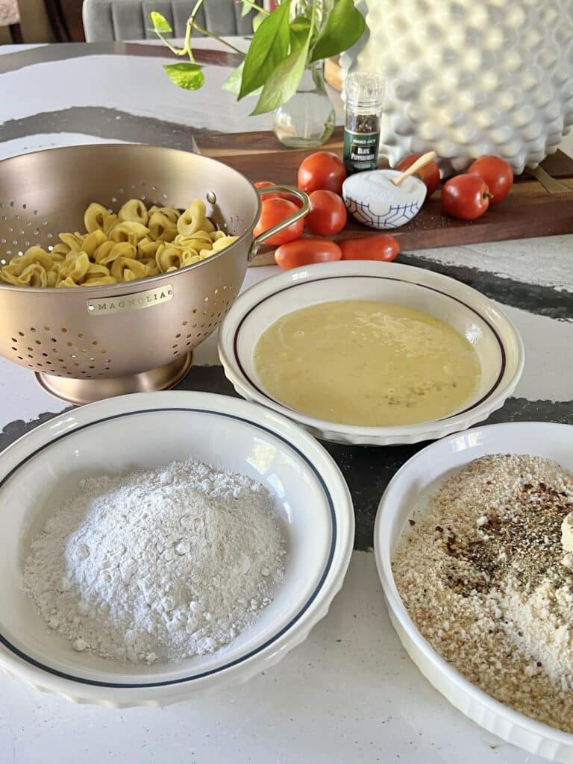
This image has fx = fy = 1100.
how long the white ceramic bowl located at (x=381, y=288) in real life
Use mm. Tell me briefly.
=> Approximately 246 mm.
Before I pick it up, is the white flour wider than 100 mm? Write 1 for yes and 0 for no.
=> 1
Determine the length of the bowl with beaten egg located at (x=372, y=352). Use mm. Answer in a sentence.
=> It's 244 mm long.
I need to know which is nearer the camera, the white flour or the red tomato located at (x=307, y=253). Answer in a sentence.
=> The white flour is closer.
